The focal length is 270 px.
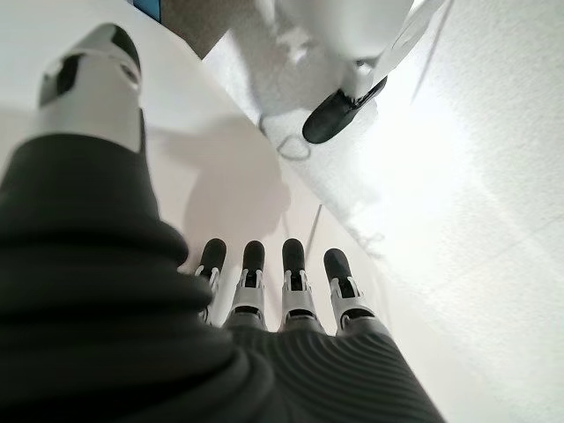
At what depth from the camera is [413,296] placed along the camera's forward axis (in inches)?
24.16

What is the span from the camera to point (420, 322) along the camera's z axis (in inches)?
20.04

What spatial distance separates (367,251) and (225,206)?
0.477 m

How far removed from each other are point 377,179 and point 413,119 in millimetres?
132

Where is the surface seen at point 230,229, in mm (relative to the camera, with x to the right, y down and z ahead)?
(-26, 27, 221)

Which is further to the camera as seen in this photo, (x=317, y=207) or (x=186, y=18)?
(x=186, y=18)

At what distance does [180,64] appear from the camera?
0.419 metres

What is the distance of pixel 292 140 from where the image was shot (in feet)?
2.013

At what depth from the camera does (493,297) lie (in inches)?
22.71

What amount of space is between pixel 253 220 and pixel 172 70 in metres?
0.246

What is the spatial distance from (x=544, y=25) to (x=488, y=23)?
0.290 ft

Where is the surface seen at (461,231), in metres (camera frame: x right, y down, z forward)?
(0.397, 0.072, 0.568)

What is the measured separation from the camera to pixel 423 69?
0.534m

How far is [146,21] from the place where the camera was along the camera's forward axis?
41.9 cm

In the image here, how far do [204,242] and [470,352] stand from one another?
71.1 cm

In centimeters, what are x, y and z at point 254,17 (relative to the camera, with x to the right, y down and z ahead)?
(-1.9, -37.5, 59.3)

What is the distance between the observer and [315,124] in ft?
1.860

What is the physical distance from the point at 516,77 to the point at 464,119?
0.102 metres

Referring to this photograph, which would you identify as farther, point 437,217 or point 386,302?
point 437,217

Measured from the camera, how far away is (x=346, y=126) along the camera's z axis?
58.3 cm
